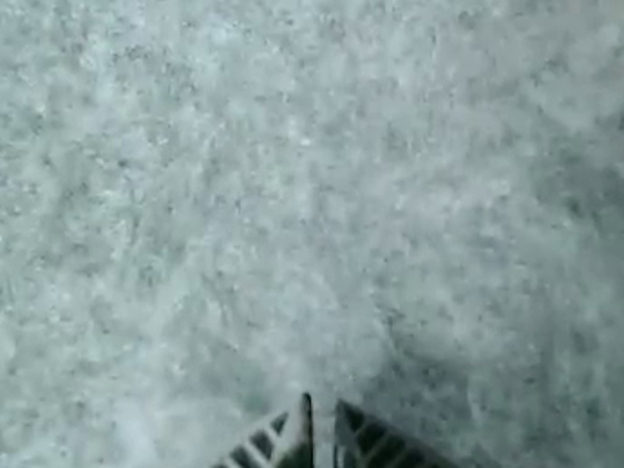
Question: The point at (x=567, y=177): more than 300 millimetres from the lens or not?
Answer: Nope.

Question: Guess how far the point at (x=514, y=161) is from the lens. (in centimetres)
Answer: It's roughly 16.1 centimetres from the lens.

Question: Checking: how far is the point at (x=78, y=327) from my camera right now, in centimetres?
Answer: Its depth is about 16.5 centimetres.

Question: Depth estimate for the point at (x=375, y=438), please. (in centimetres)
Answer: The depth is 12.0 centimetres.

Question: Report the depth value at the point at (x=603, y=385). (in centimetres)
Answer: It's 14.3 centimetres away.

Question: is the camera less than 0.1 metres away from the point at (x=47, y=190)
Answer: Nope.

